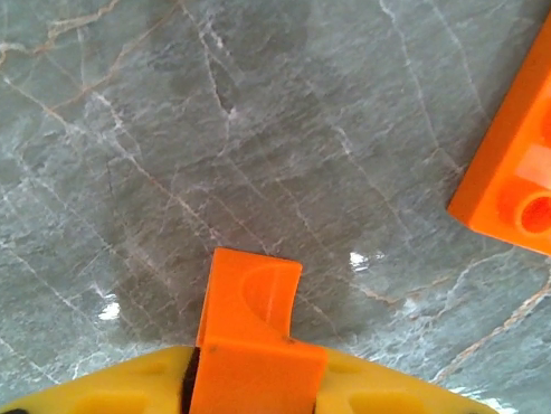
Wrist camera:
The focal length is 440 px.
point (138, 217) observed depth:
0.089 m.
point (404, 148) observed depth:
0.091 m.
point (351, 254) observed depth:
0.097 m.
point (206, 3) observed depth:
0.077 m.
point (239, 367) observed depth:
0.066 m.
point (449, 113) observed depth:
0.089 m.
